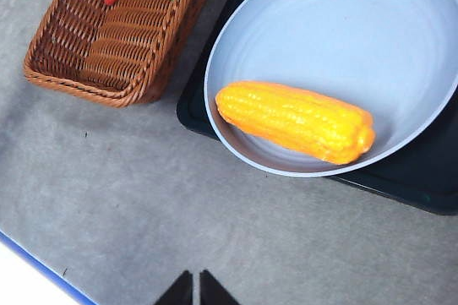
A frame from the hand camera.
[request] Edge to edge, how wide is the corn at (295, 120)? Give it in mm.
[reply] 46
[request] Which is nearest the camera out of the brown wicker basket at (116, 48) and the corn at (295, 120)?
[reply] corn
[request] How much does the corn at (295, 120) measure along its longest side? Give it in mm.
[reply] 132
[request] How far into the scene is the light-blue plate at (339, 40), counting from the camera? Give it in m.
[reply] 0.327
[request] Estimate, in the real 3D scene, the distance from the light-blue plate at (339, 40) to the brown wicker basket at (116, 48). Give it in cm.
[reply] 25.8
